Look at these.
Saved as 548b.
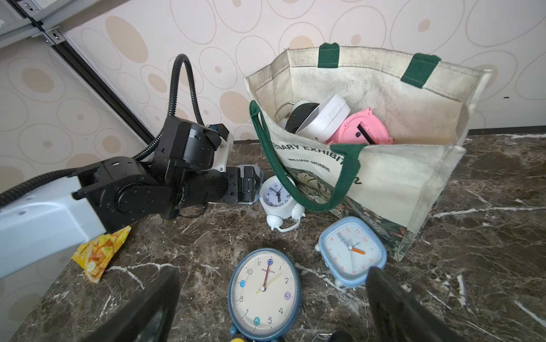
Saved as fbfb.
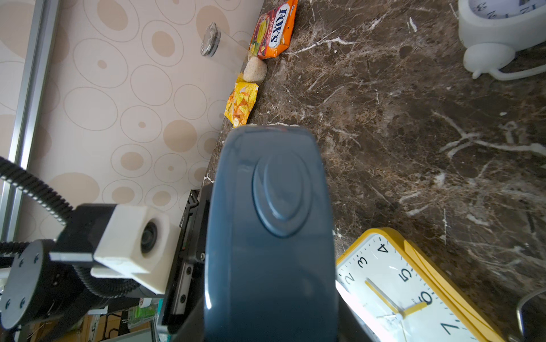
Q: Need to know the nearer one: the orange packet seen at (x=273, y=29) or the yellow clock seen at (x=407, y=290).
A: The yellow clock
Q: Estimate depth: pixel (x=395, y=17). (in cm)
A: 28.1cm
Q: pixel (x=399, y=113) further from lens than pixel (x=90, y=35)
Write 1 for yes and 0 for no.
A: 0
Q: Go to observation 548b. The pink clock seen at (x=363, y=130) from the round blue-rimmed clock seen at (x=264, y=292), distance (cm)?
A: 30.6cm
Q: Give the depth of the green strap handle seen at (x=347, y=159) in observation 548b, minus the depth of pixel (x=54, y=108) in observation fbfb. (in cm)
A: -26.1cm
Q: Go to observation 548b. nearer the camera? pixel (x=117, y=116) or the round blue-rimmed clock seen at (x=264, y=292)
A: The round blue-rimmed clock seen at (x=264, y=292)
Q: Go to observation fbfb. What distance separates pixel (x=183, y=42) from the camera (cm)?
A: 56.4cm
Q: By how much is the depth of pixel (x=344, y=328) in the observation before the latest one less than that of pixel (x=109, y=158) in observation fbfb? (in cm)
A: 27.4cm
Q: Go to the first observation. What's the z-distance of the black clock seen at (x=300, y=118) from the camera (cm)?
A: 40.8cm
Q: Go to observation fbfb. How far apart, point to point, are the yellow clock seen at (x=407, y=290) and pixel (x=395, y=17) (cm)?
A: 33.8cm
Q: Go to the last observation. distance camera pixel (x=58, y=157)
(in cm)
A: 49.4cm
